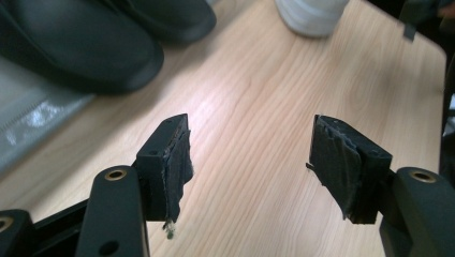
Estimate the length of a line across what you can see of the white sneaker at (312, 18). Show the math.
Actual size ≈ 7.7 cm
Edges: (282, 18), (339, 18)
Apparent size = 339 − 282 = 57 px
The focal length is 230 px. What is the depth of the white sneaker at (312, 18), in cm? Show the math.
Depth = focal length × actual size / apparent size = 230 × 7.7 / 57 = 31.1 cm
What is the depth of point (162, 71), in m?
0.252
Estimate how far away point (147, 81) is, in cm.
20.3
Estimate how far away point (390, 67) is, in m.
0.364
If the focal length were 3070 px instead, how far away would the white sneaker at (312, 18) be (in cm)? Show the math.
Depth = focal length × actual size / apparent size = 3070 × 7.7 / 57 = 414.7 cm
